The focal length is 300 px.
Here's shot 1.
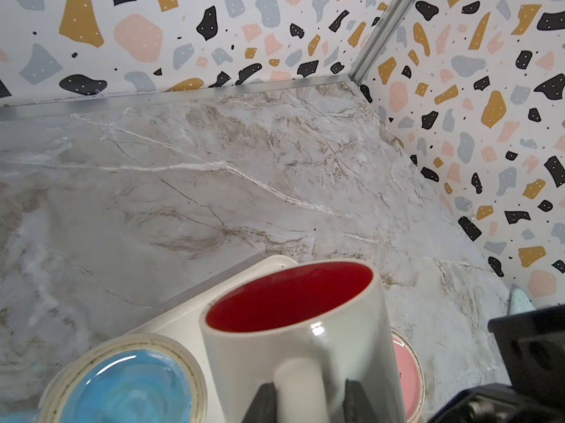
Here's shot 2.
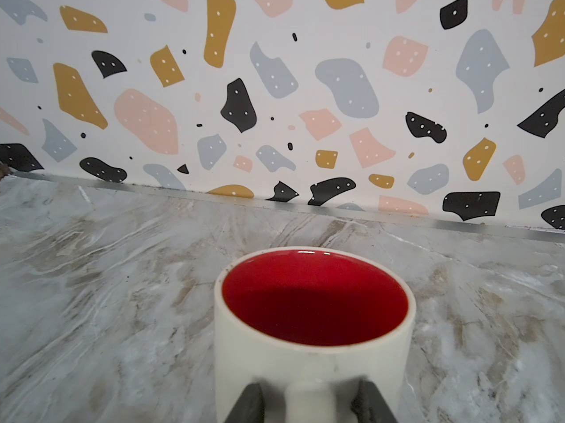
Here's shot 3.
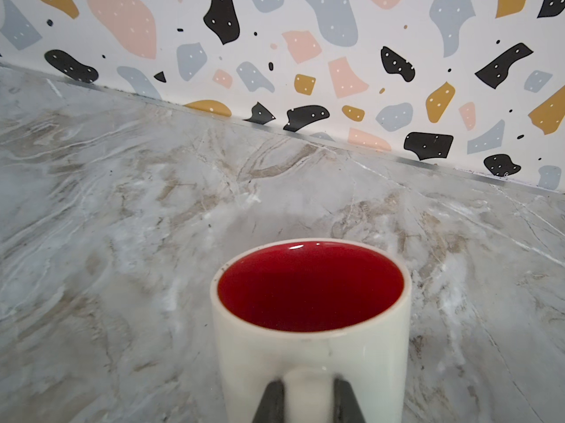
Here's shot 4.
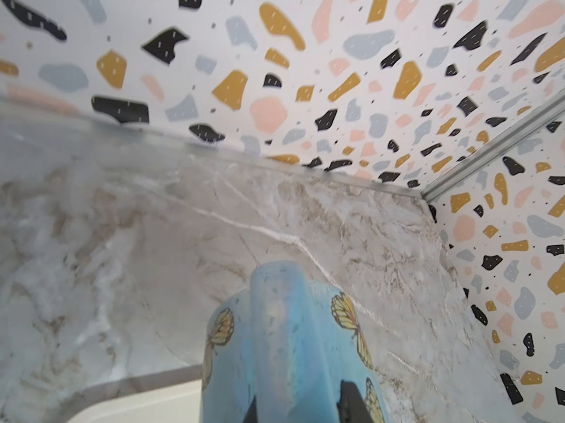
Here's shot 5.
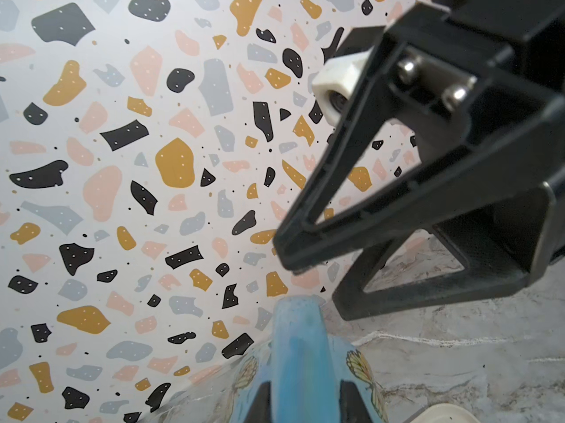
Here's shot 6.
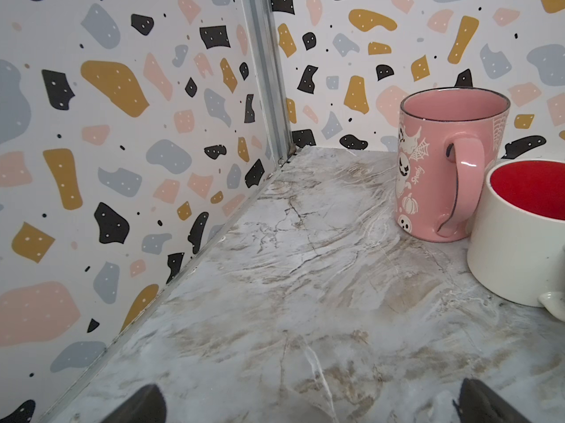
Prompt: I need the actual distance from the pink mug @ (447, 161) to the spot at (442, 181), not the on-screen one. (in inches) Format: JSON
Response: {"value_in": 0.7}

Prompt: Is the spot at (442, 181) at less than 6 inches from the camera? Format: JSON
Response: {"value": false}

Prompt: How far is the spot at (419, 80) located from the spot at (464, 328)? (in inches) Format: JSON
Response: {"value_in": 13.4}

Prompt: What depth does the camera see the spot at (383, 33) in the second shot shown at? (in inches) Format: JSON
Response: {"value_in": 8.8}

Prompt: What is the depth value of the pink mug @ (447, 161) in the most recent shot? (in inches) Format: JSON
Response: {"value_in": 8.9}

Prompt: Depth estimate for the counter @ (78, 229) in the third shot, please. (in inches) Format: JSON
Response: {"value_in": 8.9}

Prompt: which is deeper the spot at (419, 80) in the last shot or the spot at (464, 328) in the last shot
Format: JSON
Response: {"value": "spot at (419, 80) in the last shot"}

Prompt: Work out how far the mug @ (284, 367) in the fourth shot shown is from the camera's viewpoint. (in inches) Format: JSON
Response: {"value_in": 3.1}

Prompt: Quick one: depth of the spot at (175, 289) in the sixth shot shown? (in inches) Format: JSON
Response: {"value_in": 11.9}

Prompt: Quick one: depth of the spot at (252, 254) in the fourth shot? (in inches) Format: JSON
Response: {"value_in": 14.7}

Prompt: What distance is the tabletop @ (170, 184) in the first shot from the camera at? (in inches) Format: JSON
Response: {"value_in": 15.2}

